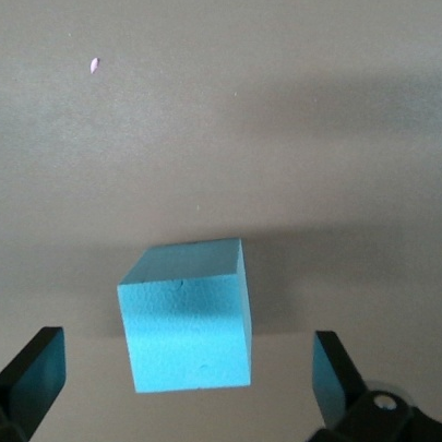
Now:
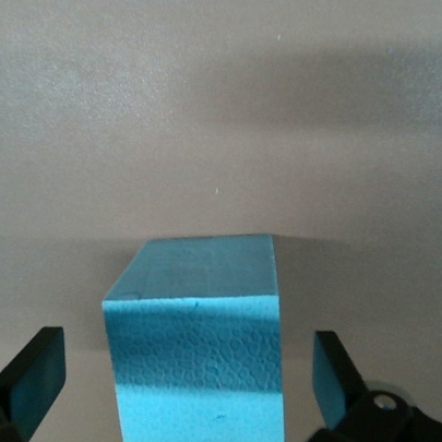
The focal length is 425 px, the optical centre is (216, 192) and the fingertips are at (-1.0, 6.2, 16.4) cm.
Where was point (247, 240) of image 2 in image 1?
[222, 242]
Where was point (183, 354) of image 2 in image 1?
[175, 320]
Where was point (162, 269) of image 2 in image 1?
[159, 264]
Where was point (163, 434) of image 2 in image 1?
[163, 382]
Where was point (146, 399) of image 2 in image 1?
[151, 356]
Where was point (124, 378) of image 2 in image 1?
[134, 340]
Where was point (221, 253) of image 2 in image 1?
[202, 252]
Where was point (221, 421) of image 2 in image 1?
[204, 369]
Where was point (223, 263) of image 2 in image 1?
[202, 258]
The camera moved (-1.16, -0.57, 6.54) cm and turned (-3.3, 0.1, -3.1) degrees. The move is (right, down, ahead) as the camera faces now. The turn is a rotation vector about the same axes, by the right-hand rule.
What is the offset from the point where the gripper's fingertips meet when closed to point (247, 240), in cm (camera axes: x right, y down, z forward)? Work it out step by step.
In image 1: (222, 242)
Lens distortion: small
With the camera's turn undone = (222, 242) rotated by (3.3, -0.1, 3.1) degrees = (219, 218)
Shift in x = 219 − 247 = -28 px
Pixels from centre = 219 − 216 = 3 px
Depth = (focal length × move right − pixels from centre × move ahead) / shift = (425 × (-1.16) − 3 × 6.54) / (-28) = (-493 − 19.62) / (-28) = -512.62 / (-28) = 18.3 cm
Right of the camera = (x − centre x) × depth / focal length = (247 − 216) × 18.3 / 425 = 1.3 cm
Down from the camera = (y − centre y) × depth / focal length = (240 − 192) × 18.3 / 425 = 2.1 cm
Offset = (right, down, depth) − fingertips = (1.3, 2.1, 18.3) − (-1.0, 6.2, 16.4) = (2.3, -4.1, 1.9) cm
Is that point where the fingertips would close? no
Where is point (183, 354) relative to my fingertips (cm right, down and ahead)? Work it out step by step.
In image 1: (175, 320)
Lens distortion: small
With the camera's turn undone = (175, 320) rotated by (3.3, -0.1, 3.1) degrees = (169, 291)
Shift in y = 291 − 354 = -63 px
Pixels from centre = 291 − 192 = 99 px
Depth = (focal length × move down − pixels from centre × move ahead) / shift = (425 × (-0.57) − 99 × 6.54) / (-63) = (-242.25 − 647.46) / (-63) = -889.71 / (-63) = 14.1 cm
Right of the camera = (x − centre x) × depth / focal length = (183 − 216) × 14.1 / 425 = -1.1 cm
Down from the camera = (y − centre y) × depth / focal length = (354 − 192) × 14.1 / 425 = 5.4 cm
Offset = (right, down, depth) − fingertips = (-1.1, 5.4, 14.1) − (-1.0, 6.2, 16.4) = (-0.1, -0.8, -2.3) cm
Is that point where the fingertips would close? maybe
